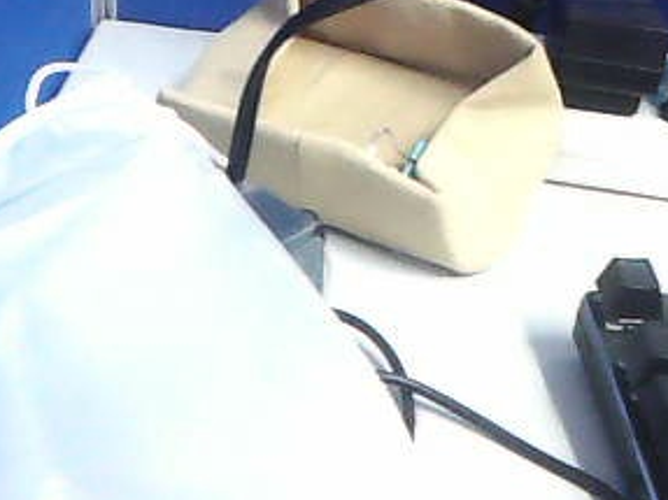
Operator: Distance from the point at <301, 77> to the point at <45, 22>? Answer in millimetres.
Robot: 119 mm
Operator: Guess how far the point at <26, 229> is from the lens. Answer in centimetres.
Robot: 31.7 cm
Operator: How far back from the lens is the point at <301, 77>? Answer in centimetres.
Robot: 43.1 cm
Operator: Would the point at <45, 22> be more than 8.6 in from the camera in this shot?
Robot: yes
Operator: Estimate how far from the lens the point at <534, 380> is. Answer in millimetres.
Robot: 352 mm
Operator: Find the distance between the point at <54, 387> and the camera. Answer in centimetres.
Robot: 25.6 cm
